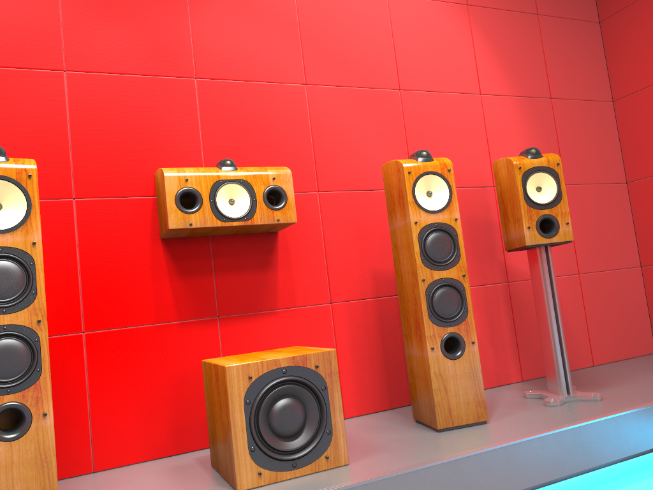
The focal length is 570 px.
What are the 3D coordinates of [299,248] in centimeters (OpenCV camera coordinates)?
(-12, 2, 246)

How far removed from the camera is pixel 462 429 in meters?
2.05

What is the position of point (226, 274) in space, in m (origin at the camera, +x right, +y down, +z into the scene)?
(-0.41, 0.12, 2.32)

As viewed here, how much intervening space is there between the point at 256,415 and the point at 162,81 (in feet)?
4.63

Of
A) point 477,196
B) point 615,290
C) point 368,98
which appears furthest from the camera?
point 615,290

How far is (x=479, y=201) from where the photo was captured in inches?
114

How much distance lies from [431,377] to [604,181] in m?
1.93

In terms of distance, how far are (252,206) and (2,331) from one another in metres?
0.95

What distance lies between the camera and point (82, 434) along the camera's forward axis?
2.03 m

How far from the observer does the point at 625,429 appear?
2.01 m

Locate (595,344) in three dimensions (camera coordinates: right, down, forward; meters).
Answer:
(1.47, 0.54, 3.08)

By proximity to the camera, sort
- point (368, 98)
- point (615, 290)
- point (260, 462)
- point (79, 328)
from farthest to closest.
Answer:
point (615, 290) > point (368, 98) > point (79, 328) > point (260, 462)

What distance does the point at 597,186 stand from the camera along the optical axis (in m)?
3.25

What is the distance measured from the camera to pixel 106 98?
7.27ft

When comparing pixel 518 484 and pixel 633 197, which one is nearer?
pixel 518 484

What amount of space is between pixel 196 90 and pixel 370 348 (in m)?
1.35

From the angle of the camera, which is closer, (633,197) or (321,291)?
(321,291)

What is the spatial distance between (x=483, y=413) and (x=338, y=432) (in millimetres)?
620

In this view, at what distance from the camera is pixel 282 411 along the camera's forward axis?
5.57 ft

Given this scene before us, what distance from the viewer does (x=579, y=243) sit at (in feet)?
10.3

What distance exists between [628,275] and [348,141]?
1.87 m

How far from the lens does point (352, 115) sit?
2.66 metres

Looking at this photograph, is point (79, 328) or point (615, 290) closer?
point (79, 328)
